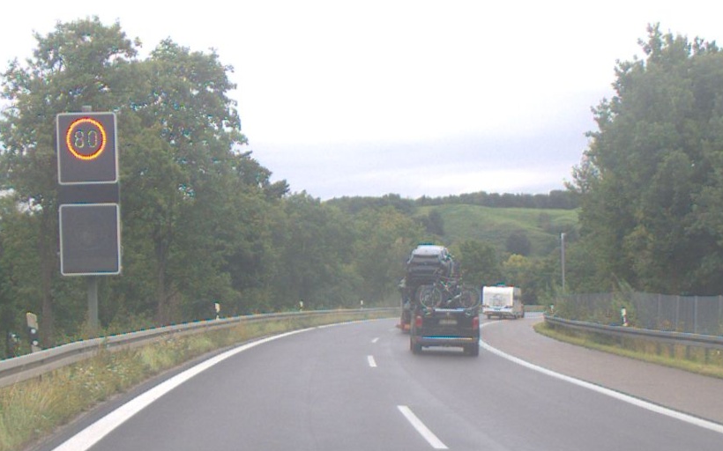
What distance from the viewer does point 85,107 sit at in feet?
121

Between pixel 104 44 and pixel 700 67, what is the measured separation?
30610 mm

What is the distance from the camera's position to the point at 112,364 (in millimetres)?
23132

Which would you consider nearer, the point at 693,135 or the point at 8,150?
the point at 8,150

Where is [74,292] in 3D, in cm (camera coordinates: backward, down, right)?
(-3814, 174, -778)

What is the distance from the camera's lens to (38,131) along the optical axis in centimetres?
3672

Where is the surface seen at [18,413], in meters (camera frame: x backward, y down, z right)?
(-14.73, 1.88, -3.62)

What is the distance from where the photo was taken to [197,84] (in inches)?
2569

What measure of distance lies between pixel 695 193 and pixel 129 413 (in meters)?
36.2

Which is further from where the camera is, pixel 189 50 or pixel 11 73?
pixel 189 50

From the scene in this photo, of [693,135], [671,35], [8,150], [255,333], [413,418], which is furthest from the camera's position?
[671,35]

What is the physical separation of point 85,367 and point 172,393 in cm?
186

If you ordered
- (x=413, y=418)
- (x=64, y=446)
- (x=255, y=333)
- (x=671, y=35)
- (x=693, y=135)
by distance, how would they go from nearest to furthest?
1. (x=64, y=446)
2. (x=413, y=418)
3. (x=255, y=333)
4. (x=693, y=135)
5. (x=671, y=35)

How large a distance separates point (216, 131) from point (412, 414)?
46308mm

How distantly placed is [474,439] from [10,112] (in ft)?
78.2

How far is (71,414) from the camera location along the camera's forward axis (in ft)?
54.5

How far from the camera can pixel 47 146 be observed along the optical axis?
1425 inches

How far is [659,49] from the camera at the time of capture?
2608 inches

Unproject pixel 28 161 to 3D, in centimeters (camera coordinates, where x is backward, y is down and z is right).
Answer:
(-3844, -167, -910)

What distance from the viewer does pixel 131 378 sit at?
23.3 m

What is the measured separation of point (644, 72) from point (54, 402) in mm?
42121

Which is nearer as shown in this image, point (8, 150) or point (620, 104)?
point (8, 150)

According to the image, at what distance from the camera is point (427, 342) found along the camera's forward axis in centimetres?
3950
